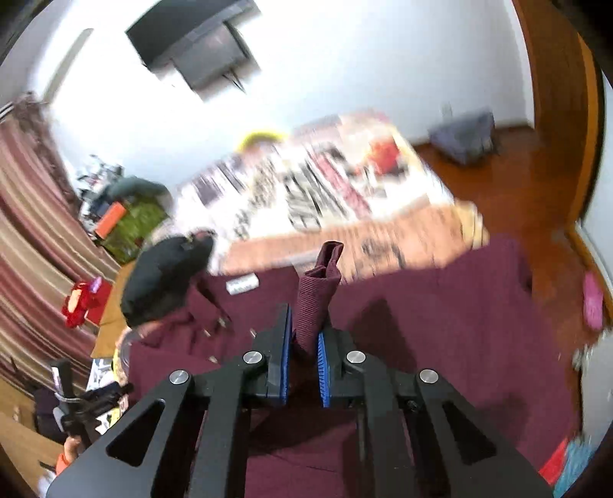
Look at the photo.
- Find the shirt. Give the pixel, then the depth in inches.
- [440, 326], 7.3 inches
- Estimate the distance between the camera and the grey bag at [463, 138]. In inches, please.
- Around 38.3 inches.
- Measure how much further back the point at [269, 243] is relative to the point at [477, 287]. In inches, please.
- Depth difference is 10.5 inches.
